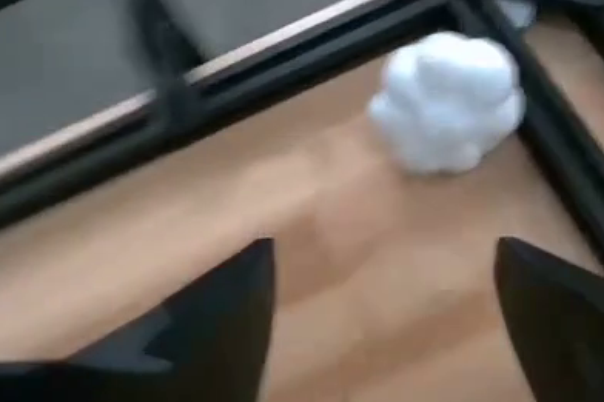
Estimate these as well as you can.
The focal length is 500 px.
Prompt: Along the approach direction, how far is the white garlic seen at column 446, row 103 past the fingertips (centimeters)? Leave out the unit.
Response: 9.6

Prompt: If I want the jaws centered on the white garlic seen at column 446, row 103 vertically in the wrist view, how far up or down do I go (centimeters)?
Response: up: 1.3

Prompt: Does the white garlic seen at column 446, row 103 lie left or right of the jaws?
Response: right

